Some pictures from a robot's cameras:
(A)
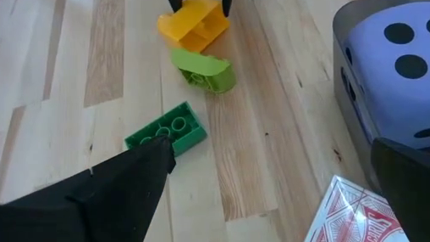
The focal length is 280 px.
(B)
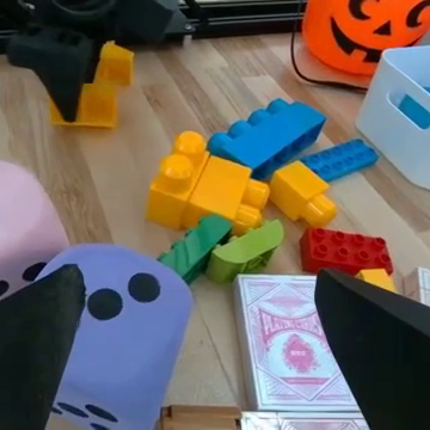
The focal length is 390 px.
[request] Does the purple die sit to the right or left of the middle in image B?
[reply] Left
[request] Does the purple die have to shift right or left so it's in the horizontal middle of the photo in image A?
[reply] Left
